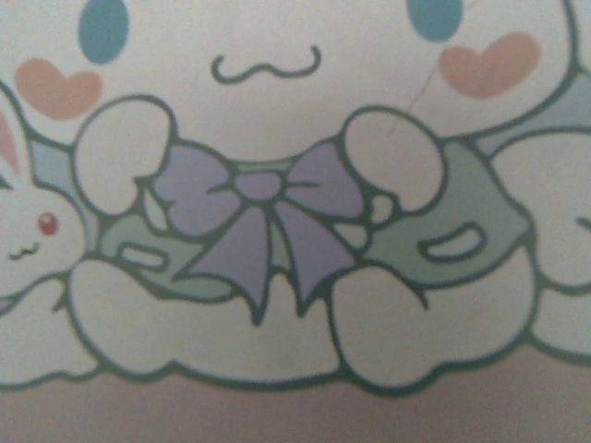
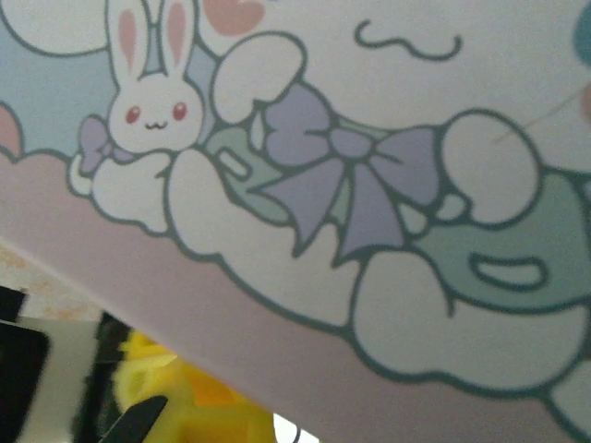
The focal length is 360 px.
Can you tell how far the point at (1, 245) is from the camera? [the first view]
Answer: Roughly 114mm
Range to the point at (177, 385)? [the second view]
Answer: Roughly 67mm
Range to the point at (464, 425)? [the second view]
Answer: Roughly 53mm
